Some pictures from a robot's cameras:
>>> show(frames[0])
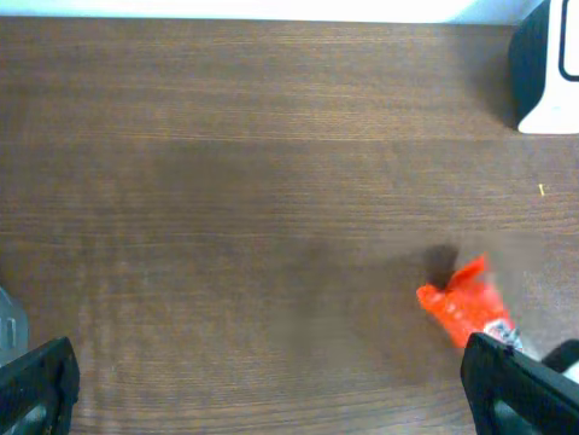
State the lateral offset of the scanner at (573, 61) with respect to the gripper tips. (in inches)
11.3 inches to the right
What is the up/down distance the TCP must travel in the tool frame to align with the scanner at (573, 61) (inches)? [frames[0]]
1.7 inches up
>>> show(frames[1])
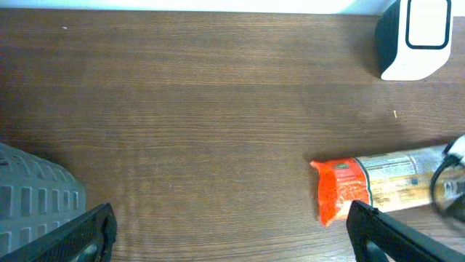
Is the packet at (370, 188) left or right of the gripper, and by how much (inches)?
7.7 inches to the right
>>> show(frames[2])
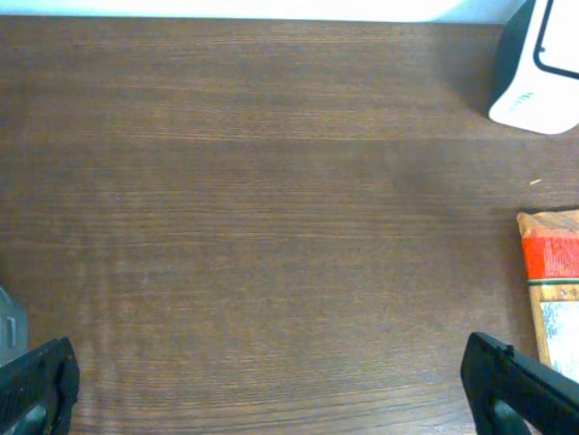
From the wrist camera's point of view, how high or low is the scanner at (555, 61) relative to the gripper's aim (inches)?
1.7 inches up
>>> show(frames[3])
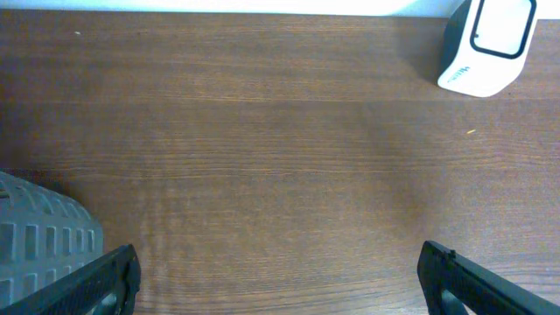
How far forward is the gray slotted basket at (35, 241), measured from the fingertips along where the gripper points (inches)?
About 3.5 inches
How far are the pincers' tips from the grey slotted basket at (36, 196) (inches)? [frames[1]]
About 8.9 inches
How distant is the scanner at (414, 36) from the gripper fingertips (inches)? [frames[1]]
About 17.3 inches
